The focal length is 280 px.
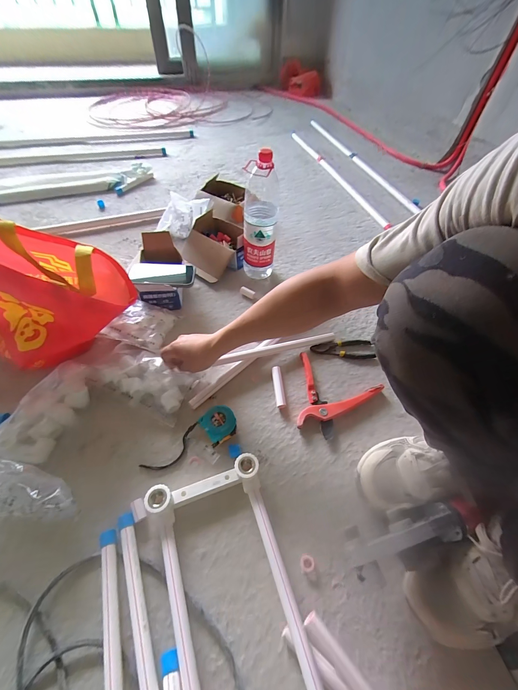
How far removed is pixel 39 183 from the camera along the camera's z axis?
1.069 meters

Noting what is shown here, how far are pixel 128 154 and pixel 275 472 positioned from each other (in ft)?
4.849

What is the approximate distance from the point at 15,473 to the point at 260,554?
42.1cm

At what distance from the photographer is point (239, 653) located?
38.8cm

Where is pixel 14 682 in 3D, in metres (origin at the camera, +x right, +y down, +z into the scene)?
(-0.315, 0.434, 0.366)

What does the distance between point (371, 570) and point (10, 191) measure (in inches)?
59.14

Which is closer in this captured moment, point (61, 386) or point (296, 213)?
point (61, 386)

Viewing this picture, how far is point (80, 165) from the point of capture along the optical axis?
126.2cm

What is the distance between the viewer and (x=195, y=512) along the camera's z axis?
1.578 feet

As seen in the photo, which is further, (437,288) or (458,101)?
(458,101)

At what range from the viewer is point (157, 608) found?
418mm

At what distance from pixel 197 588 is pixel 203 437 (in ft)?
0.728

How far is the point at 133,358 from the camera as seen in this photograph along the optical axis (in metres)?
0.621

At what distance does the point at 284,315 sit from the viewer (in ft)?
1.508

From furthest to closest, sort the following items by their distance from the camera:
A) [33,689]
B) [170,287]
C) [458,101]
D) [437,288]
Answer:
1. [458,101]
2. [170,287]
3. [33,689]
4. [437,288]

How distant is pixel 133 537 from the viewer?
0.448m

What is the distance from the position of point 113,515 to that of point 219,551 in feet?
0.615

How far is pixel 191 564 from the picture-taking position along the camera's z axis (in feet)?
1.456

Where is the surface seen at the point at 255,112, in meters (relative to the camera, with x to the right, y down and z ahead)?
(-0.019, -1.403, 1.720)

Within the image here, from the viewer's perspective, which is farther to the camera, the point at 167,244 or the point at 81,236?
the point at 81,236

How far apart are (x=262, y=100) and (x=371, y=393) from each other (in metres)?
2.105

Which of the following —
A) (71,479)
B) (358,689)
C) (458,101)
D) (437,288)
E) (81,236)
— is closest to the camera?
(437,288)

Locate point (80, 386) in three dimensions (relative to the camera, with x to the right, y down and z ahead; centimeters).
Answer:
(-36.0, 8.4, 57.3)
